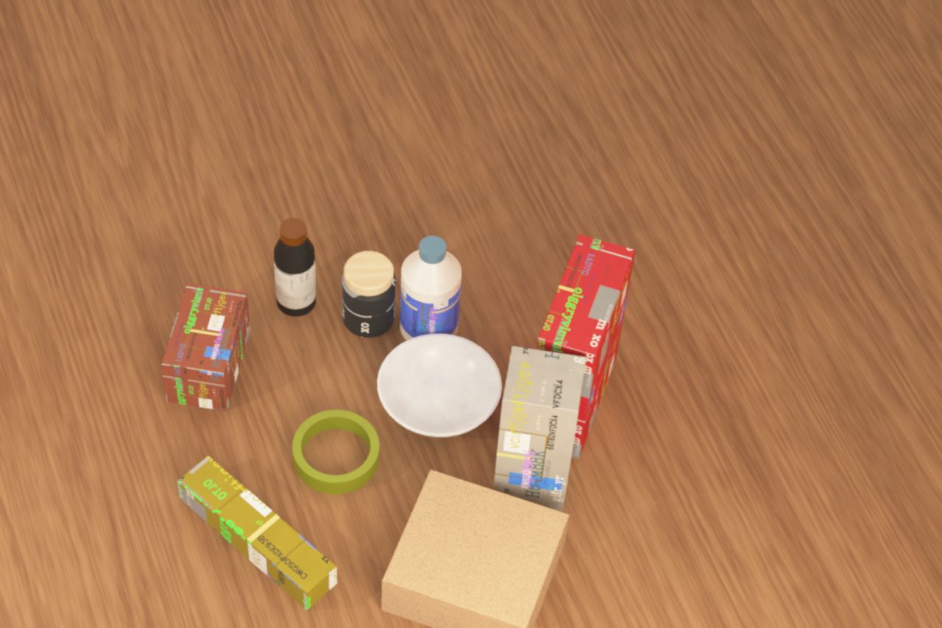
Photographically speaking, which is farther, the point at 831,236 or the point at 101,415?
the point at 831,236

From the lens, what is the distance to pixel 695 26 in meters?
2.630

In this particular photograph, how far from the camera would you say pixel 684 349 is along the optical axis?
2315 millimetres

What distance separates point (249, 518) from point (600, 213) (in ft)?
1.997

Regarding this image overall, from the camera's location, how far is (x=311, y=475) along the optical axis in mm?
2162

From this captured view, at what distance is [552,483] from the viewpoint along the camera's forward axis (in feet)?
6.982

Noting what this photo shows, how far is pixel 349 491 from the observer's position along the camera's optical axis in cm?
217.9

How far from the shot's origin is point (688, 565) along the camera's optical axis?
2.144 m

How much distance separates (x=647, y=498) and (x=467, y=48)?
70.2cm

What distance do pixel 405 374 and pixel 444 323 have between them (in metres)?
0.074

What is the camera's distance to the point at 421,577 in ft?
6.714

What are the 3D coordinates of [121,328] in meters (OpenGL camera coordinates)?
(-0.402, -0.016, -2.297)

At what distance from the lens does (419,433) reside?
219.2 cm

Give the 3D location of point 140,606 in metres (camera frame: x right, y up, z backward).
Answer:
(-0.344, -0.305, -2.086)

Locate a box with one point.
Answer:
(589,320)

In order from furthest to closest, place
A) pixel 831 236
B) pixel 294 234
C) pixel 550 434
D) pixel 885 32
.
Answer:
pixel 885 32 → pixel 831 236 → pixel 294 234 → pixel 550 434

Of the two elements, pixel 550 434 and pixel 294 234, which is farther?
pixel 294 234

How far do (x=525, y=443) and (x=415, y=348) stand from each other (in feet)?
0.806
